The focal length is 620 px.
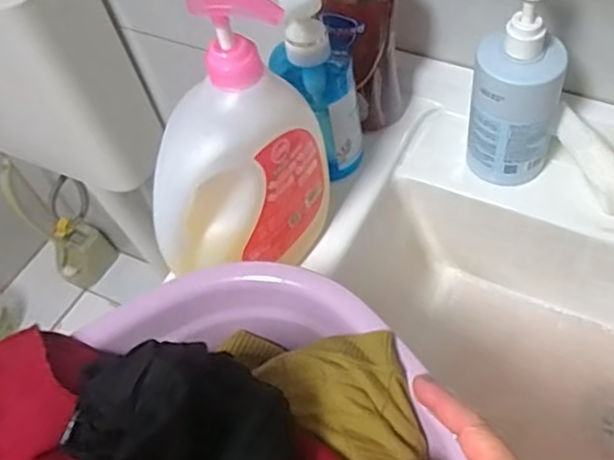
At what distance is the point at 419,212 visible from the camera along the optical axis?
61.5cm

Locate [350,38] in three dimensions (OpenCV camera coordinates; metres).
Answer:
(0.038, -0.165, 0.522)

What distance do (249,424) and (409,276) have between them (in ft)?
1.154

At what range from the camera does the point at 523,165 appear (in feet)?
1.757

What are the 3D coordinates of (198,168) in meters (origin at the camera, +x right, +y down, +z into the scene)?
(-0.069, -0.041, 0.422)

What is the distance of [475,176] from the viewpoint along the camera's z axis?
580 mm

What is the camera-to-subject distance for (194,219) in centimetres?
44.8

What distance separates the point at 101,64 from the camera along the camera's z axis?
0.838 m

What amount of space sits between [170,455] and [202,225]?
195 mm

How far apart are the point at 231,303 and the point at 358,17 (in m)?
0.266

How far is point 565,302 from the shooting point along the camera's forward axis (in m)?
0.595

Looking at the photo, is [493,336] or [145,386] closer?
[145,386]

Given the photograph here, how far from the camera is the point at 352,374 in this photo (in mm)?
361

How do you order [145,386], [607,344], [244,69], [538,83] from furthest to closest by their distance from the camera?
1. [607,344]
2. [538,83]
3. [244,69]
4. [145,386]

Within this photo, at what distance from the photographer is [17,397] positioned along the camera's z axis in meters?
0.368

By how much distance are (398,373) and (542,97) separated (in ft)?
0.855

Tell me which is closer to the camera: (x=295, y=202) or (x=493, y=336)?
(x=295, y=202)

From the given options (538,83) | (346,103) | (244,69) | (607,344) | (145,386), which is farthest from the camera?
(607,344)

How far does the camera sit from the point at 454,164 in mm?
587

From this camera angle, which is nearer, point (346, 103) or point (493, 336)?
point (346, 103)

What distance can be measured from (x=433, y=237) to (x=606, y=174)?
189 millimetres

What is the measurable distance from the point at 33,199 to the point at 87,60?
2.069 ft

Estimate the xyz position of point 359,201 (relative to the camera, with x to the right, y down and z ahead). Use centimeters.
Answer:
(5.0, -2.7, 56.9)
